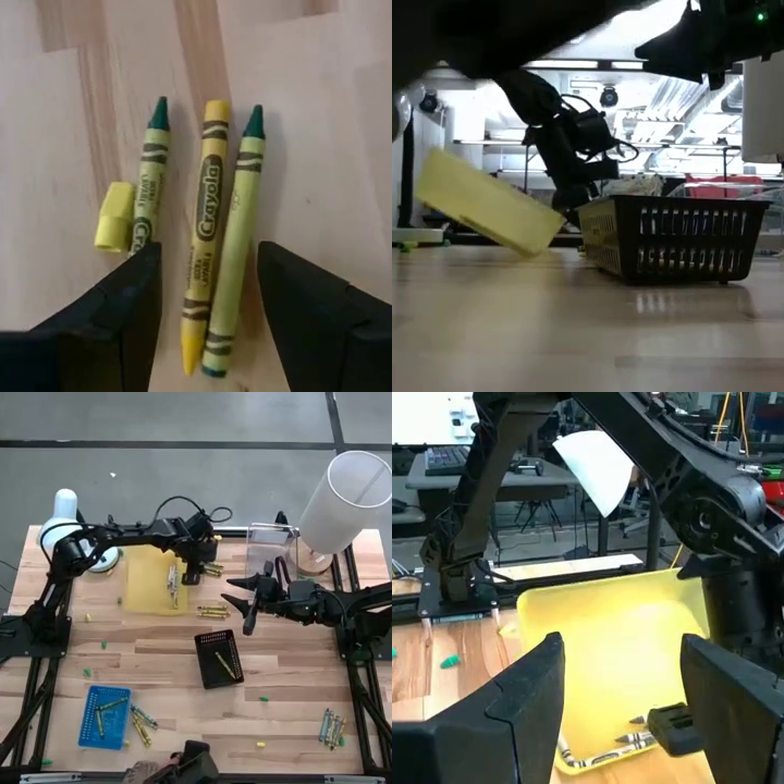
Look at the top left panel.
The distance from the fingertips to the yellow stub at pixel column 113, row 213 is 0.038m.
